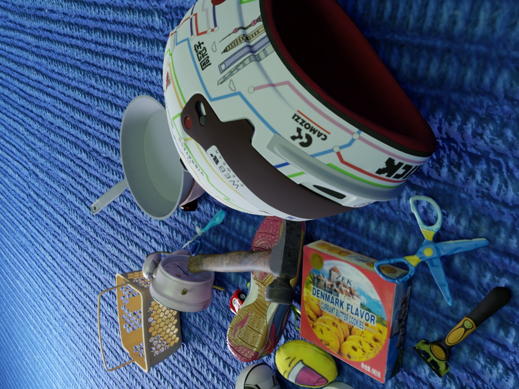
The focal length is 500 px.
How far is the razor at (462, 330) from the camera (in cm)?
54.6
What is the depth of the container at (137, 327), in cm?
102.7
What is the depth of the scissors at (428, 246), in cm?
54.8
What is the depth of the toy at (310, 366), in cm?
72.4
